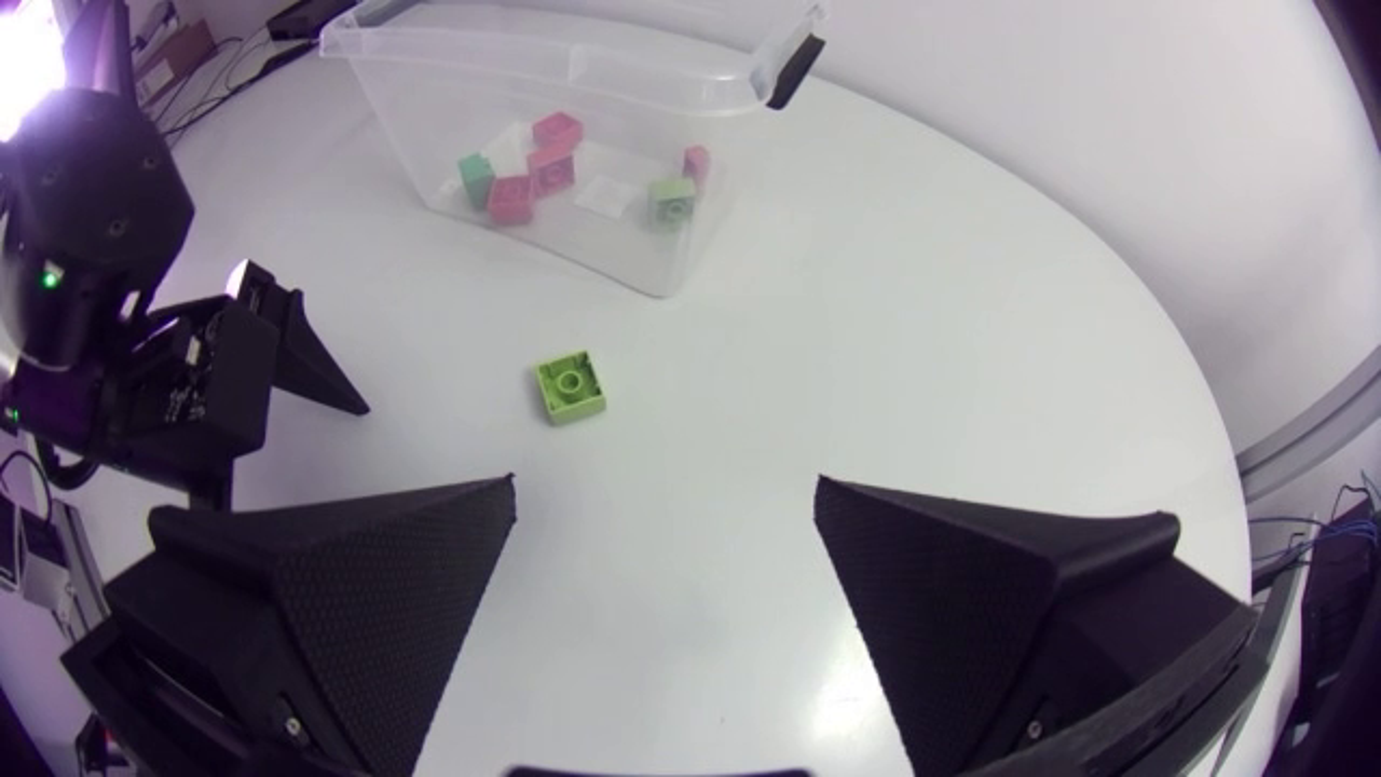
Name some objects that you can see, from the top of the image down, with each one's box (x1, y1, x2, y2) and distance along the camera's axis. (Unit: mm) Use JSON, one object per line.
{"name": "clear plastic bin", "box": [322, 0, 826, 296], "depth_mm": 209}
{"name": "pink toy block", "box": [533, 112, 583, 149], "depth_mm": 216}
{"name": "pink toy block", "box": [527, 145, 576, 196], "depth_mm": 249}
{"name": "pink toy block", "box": [682, 145, 710, 192], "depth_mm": 206}
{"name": "green toy block", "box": [460, 153, 496, 209], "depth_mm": 284}
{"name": "pink toy block", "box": [488, 175, 533, 224], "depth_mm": 297}
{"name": "green toy block", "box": [647, 177, 697, 229], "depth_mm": 234}
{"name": "green toy block", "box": [535, 352, 606, 425], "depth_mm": 277}

